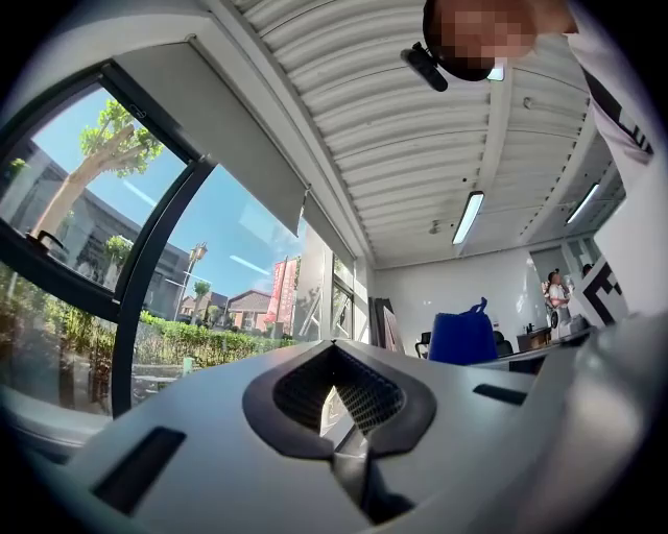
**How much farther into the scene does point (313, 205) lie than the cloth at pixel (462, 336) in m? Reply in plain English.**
Close to 1.61 meters.

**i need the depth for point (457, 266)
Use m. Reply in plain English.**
Roughly 3.16 meters.

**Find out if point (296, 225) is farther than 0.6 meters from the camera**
Yes.

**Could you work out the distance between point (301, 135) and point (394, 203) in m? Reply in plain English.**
Around 1.62 meters, point to point.

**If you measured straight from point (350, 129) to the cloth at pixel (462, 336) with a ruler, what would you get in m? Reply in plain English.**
They're about 1.90 meters apart.

